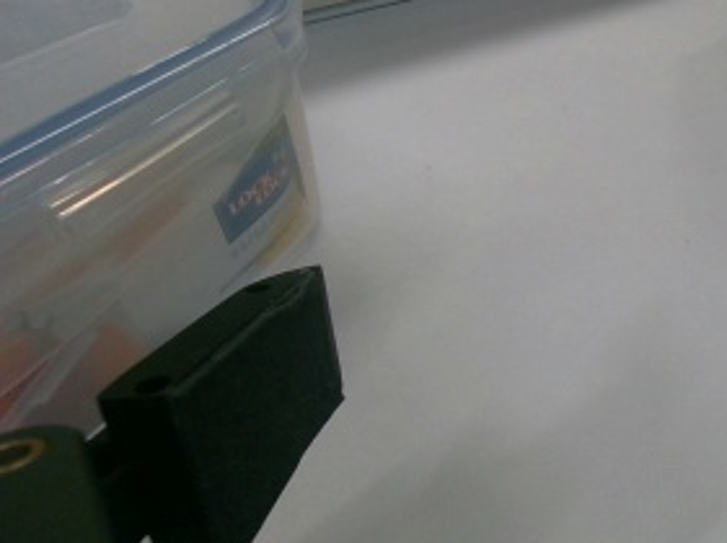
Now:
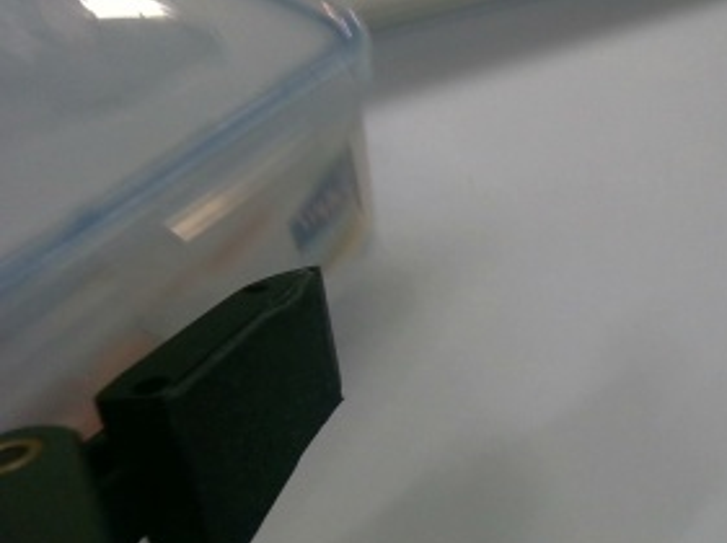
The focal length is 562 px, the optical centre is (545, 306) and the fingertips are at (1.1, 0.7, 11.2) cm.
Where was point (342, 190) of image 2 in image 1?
[276, 172]
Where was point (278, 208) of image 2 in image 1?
[197, 189]
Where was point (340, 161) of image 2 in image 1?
[272, 139]
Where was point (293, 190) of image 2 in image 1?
[215, 168]
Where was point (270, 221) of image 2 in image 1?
[188, 203]
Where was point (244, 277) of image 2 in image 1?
[161, 269]
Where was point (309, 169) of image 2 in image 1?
[234, 145]
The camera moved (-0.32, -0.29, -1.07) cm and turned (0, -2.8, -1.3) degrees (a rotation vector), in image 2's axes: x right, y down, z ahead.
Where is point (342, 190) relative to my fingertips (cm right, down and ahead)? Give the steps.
Same point in image 1: (276, 172)
Lens distortion: small
Corrected for the turn = (276, 172) rotated by (0, 2.8, 1.3) degrees = (312, 169)
Shift in x = 312 - 342 = -30 px
Pixels from centre = 312 - 545 = -233 px
Depth = (focal length · move right - pixels from centre · move ahead) / shift = (562 · (-0.32) - (-233) · (-1.07)) / (-30) = (-179.84 - 249.31) / (-30) = -429.15 / (-30) = 14.3 cm
Right of the camera = (x - centre x) · depth / focal length = (342 - 545) · 14.3 / 562 = -5.2 cm
Down from the camera = (y - centre y) · depth / focal length = (190 - 306) · 14.3 / 562 = -3.0 cm
Offset = (right, down, depth) - fingertips = (-5.2, -3.0, 14.3) - (1.1, 0.7, 11.2) = (-6.3, -3.7, 3.1) cm
If I closed now, would that point be between the fingertips? no
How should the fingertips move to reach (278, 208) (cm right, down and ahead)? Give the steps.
Same point in image 1: (197, 189)
Lens distortion: small
Corrected for the turn = (197, 189) rotated by (0, 2.8, 1.3) degrees = (237, 185)
Shift in x = 237 - 278 = -41 px
Pixels from centre = 237 - 545 = -308 px
Depth = (focal length · move right - pixels from centre · move ahead) / shift = (562 · (-0.32) - (-308) · (-1.07)) / (-41) = (-179.84 - 329.56) / (-41) = -509.4 / (-41) = 12.4 cm
Right of the camera = (x - centre x) · depth / focal length = (278 - 545) · 12.4 / 562 = -5.9 cm
Down from the camera = (y - centre y) · depth / focal length = (208 - 306) · 12.4 / 562 = -2.2 cm
Offset = (right, down, depth) - fingertips = (-5.9, -2.2, 12.4) - (1.1, 0.7, 11.2) = (-7.0, -2.9, 1.2) cm
If I closed now, would that point be between the fingertips? no
